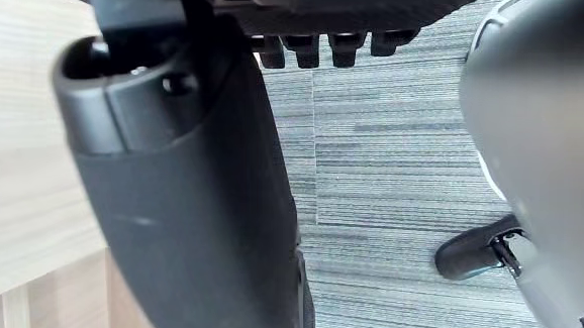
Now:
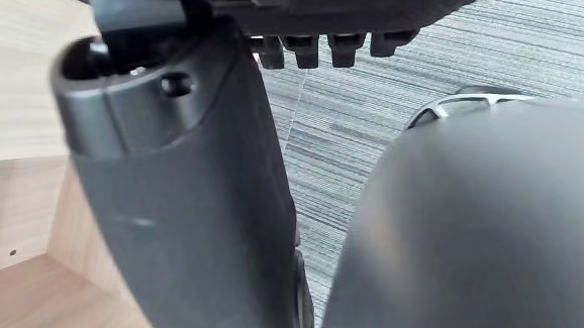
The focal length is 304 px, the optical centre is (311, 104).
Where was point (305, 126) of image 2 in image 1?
[329, 137]
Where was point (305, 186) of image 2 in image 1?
[349, 196]
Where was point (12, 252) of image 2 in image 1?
out of view
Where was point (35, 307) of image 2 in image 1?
out of view
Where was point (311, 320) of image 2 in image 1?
on the gripper
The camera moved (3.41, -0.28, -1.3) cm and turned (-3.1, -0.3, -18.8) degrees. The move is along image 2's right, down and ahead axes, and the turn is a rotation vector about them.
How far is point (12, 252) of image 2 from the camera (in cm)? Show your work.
Match in image 1: out of view, so can't triangulate
Depth ≈ 59.2 cm
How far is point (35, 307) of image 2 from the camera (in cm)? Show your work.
Match in image 1: out of view, so can't triangulate
Depth ≈ 52.7 cm
